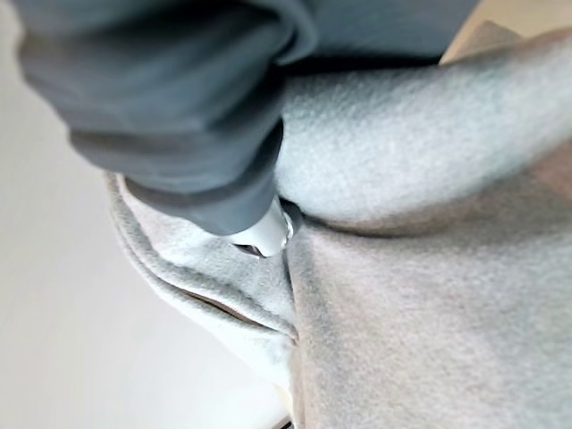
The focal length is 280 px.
Between the spot at pixel (506, 284) and the spot at pixel (436, 352), what's the distance?
A: 3 centimeters
B: 6 centimeters
Answer: A
I'd like the distance from the camera to the spot at pixel (568, 357).
A: 15 centimeters
B: 6 centimeters
C: 9 centimeters
D: 4 centimeters
Answer: C
Find the depth of the spot at pixel (506, 284).
A: 21 centimeters
B: 5 centimeters
C: 10 centimeters
Answer: C
